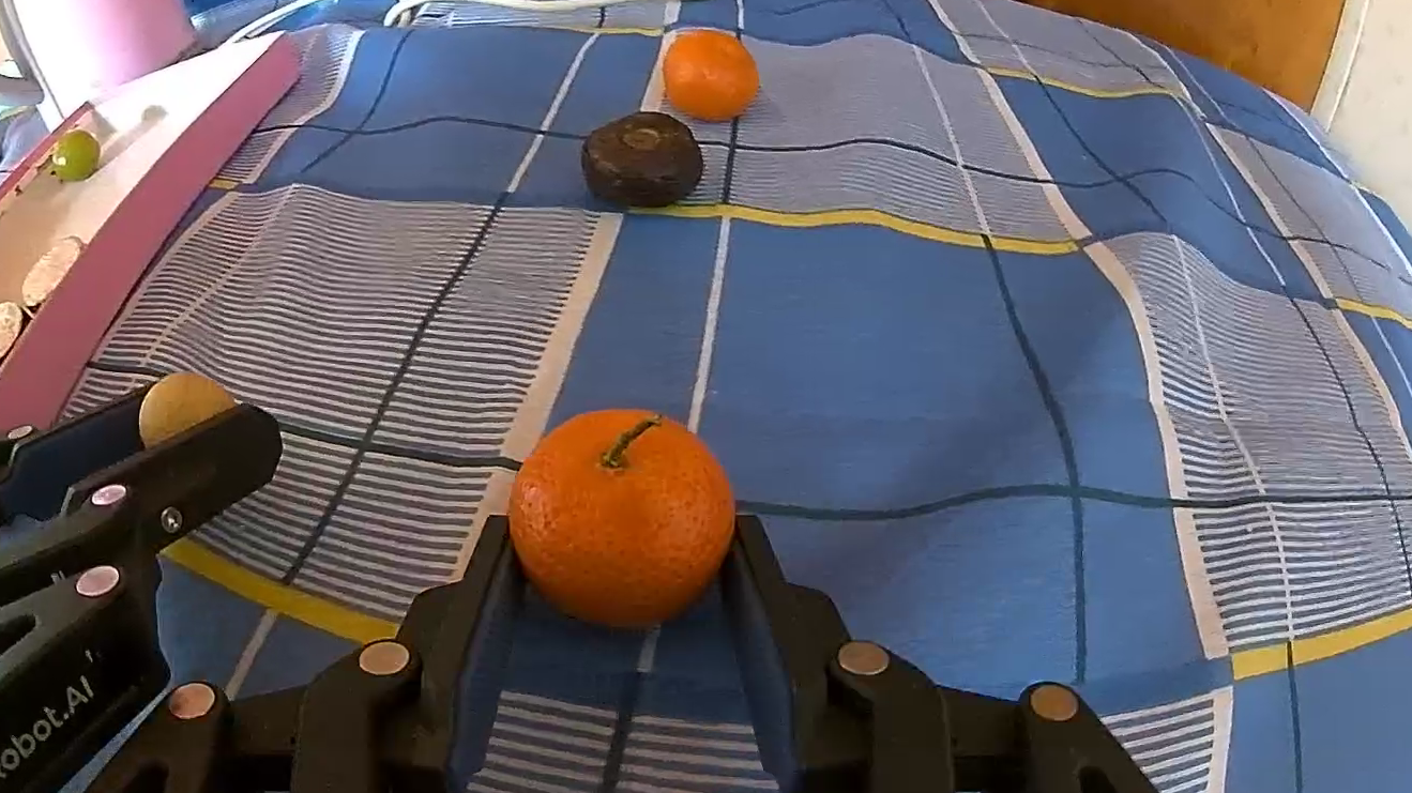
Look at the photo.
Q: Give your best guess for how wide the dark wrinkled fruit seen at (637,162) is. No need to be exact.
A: 4 centimetres
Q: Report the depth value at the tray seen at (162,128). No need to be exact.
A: 30 centimetres
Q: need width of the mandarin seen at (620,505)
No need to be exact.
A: 4 centimetres
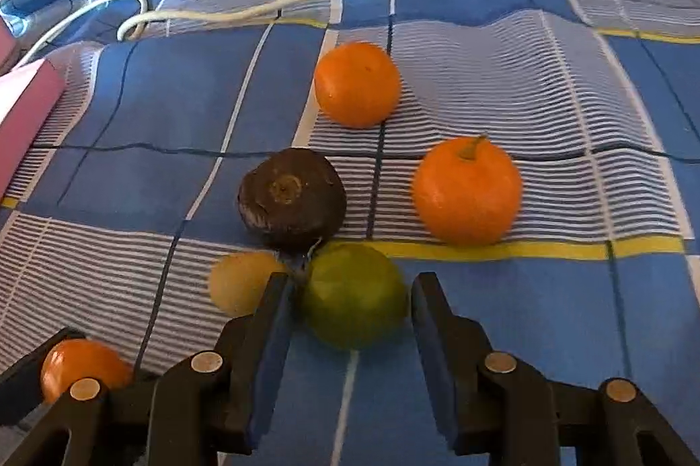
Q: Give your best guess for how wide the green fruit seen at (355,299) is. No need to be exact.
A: 3 centimetres
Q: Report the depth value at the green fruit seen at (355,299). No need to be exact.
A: 11 centimetres
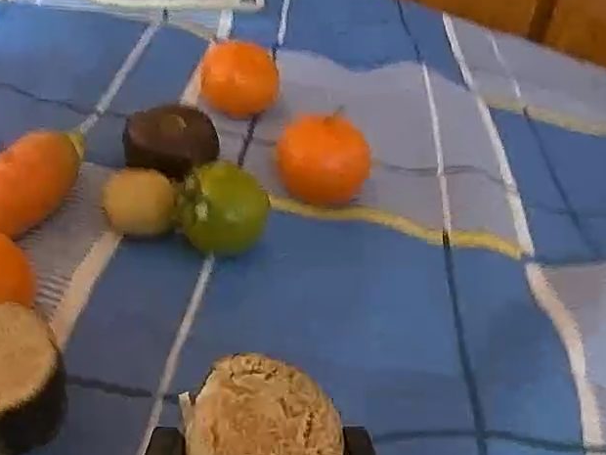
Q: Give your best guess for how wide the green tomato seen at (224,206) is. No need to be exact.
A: 3 centimetres
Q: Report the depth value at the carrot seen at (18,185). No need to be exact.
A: 19 centimetres
